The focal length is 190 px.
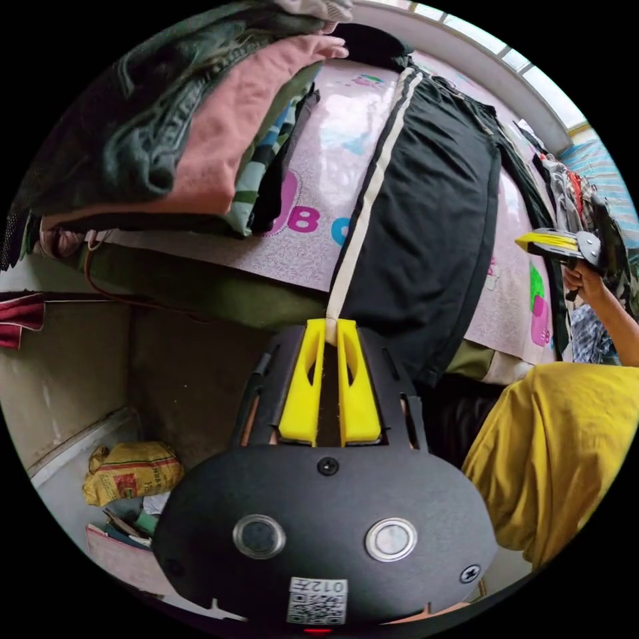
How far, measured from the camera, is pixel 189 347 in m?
1.00

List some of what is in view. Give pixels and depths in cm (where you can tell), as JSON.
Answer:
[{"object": "window", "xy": [547, 92]}, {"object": "black sweatpants", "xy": [426, 219], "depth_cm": 23.2}, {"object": "mattress", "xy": [319, 160], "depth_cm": 21.9}]

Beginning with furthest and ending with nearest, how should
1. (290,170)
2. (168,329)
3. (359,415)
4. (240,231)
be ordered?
(168,329) → (290,170) → (240,231) → (359,415)

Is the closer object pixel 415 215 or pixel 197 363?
pixel 415 215

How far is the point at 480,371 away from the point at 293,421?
382 millimetres

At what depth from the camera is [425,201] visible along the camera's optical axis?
0.751ft

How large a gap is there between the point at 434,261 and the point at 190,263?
348mm

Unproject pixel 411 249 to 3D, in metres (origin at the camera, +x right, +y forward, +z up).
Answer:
(0.124, 0.232, 0.104)

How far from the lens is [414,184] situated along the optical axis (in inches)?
8.89

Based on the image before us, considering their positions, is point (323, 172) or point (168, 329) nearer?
point (323, 172)

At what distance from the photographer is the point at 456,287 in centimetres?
24.1

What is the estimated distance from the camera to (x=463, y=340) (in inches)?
10.36

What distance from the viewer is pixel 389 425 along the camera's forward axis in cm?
6.3

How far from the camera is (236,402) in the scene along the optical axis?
40.74 inches

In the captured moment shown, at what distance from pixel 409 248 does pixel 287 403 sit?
0.824 ft

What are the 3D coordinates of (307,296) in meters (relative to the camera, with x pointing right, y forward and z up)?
(-0.019, 0.233, 0.035)

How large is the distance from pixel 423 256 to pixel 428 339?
12.0 centimetres

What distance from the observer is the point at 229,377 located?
1.03 m
